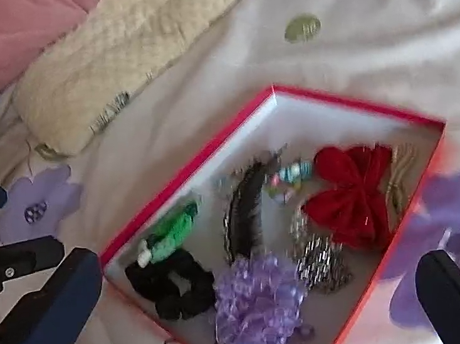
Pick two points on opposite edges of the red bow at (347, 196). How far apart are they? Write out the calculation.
Real size: about 5.8 cm
Edge pixels: (313, 196), (384, 197)
Size in pixels = sqrt((384 - 313)^2 + (197 - 196)^2) = 71 px
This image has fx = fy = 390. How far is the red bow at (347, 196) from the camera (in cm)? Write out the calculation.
Distance = focal length * real size / size in pixels = 390 * 5.8 / 71 = 31.9 cm
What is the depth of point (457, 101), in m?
0.371
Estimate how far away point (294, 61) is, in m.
0.505
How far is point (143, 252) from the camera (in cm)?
29.7
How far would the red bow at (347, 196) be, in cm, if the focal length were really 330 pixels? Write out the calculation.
Distance = focal length * real size / size in pixels = 330 * 5.8 / 71 = 27.0 cm
